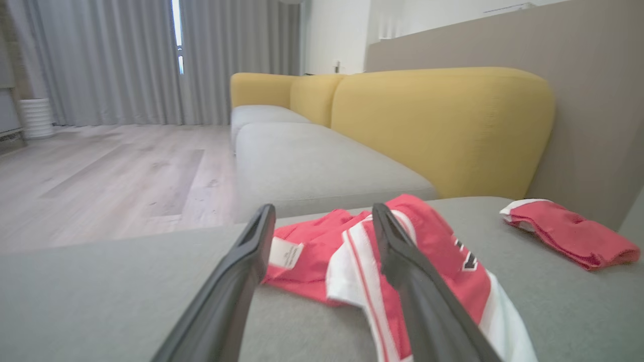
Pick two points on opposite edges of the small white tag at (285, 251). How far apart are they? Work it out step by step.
Actual size ≈ 2.6 cm
Endpoints: (281, 267), (288, 241)
Size in pixels = √((288 − 281)² + (267 − 241)²) = 27 px
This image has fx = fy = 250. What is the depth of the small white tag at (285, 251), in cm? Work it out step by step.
Depth = focal length × actual size ÷ size in pixels = 250 × 2.6 ÷ 27 = 24.1 cm
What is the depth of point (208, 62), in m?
3.067
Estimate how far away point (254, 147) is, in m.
0.945
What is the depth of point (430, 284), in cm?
6.5
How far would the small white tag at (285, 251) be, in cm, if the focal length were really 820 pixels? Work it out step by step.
Depth = focal length × actual size ÷ size in pixels = 820 × 2.6 ÷ 27 = 79.0 cm
